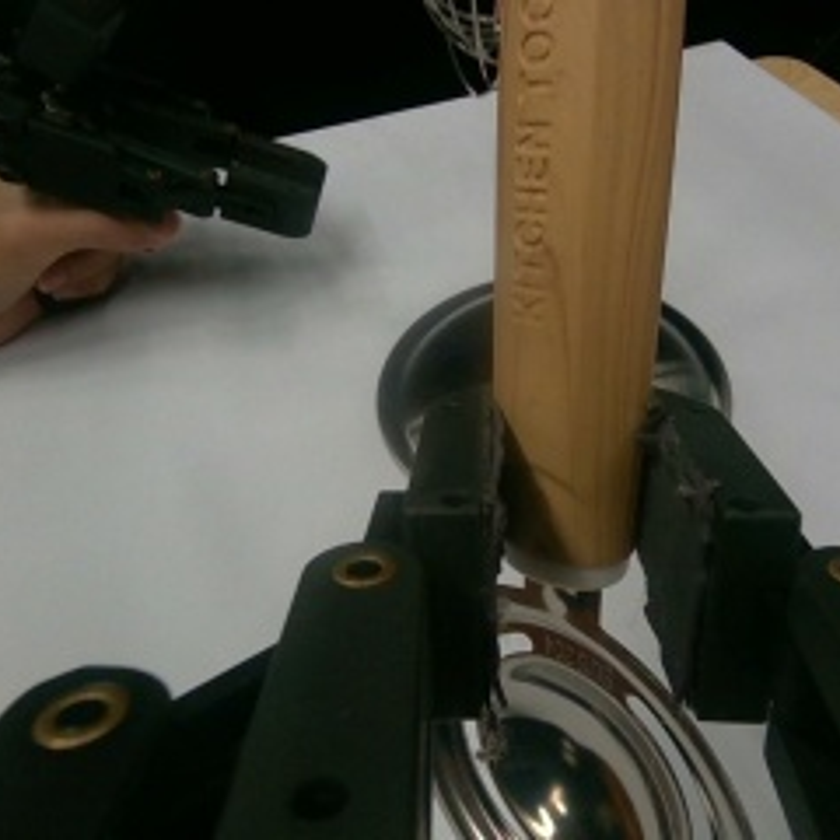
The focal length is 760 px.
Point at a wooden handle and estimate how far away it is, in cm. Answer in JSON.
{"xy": [589, 50], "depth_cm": 8.3}
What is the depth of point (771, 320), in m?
0.344
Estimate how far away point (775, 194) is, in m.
0.409
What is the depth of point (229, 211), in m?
0.325
